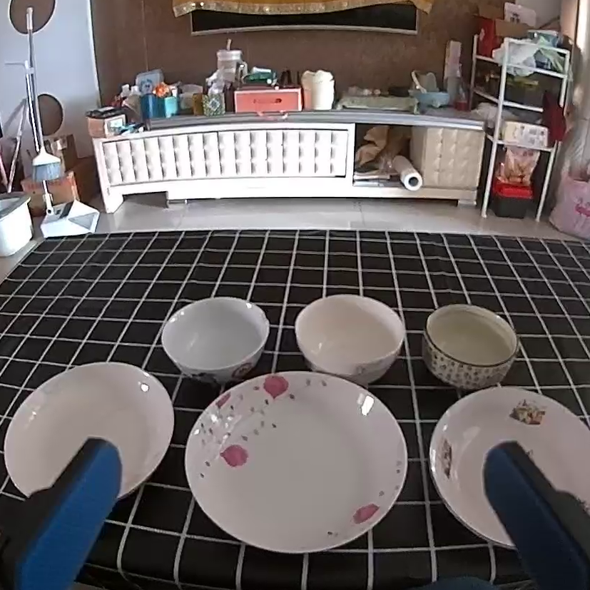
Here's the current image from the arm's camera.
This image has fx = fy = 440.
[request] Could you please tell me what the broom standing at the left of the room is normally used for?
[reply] Sweeping floors
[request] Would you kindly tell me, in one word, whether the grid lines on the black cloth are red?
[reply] White
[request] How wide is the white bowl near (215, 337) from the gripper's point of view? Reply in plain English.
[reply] The physical width of the white bowl near (215, 337) comes out to 115 millimetres.
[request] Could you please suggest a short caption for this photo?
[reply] Dishes on a checked tablecloth
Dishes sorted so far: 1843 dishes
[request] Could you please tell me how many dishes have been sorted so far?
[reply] 1843 dishes
